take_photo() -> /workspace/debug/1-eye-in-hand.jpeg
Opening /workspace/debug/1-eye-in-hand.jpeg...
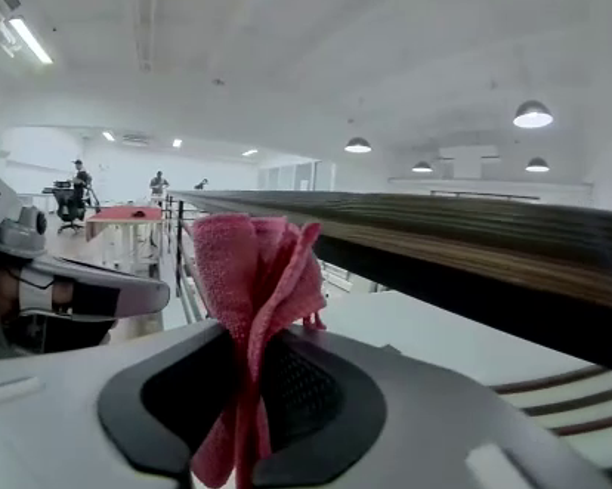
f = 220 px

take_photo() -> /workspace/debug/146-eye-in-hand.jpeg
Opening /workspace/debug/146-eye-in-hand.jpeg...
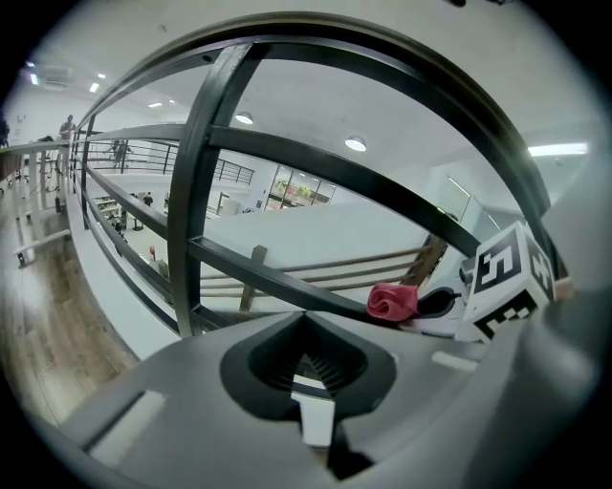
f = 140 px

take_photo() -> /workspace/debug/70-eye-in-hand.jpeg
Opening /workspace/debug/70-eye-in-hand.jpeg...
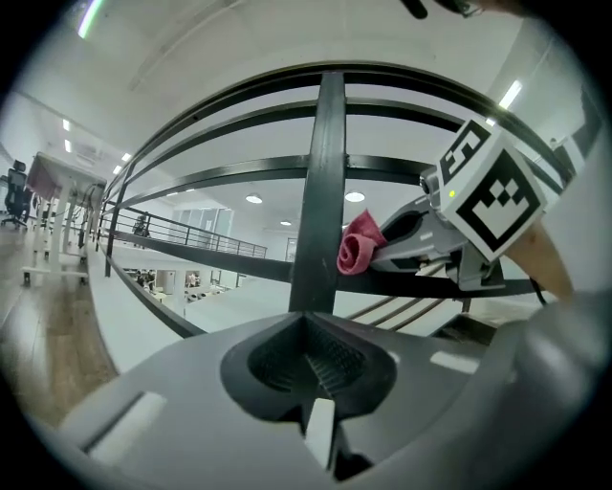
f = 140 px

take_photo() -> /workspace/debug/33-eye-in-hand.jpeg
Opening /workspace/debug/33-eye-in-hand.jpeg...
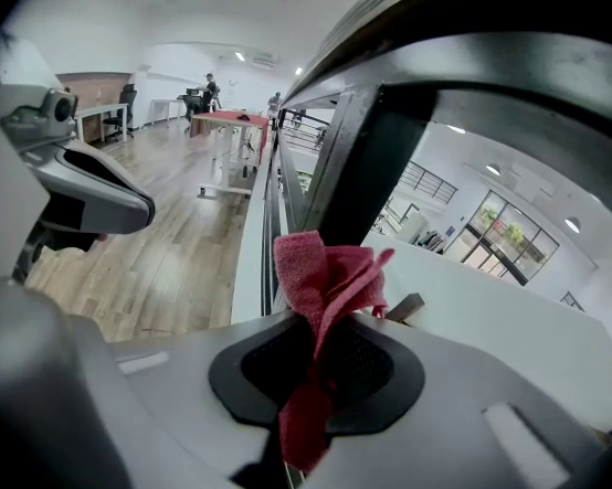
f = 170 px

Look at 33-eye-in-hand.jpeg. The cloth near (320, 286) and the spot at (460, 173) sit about 7.61 m from each other.
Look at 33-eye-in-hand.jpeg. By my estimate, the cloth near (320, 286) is 0.10 m from the camera.
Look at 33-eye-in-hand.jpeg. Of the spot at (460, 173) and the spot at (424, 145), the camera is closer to the spot at (424, 145).
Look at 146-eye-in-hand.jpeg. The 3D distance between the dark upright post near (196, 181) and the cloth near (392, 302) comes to 0.31 m.
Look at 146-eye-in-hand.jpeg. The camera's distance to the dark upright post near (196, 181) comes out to 0.16 m.
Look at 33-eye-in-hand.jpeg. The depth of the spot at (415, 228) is 6.03 m.
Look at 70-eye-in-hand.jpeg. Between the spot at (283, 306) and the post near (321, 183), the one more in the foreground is the post near (321, 183).
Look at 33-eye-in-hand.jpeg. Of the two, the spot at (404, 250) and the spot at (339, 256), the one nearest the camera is the spot at (339, 256).
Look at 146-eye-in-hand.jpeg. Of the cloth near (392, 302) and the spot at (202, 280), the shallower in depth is the cloth near (392, 302).
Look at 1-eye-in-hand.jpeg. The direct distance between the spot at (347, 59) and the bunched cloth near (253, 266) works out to 4.02 m.
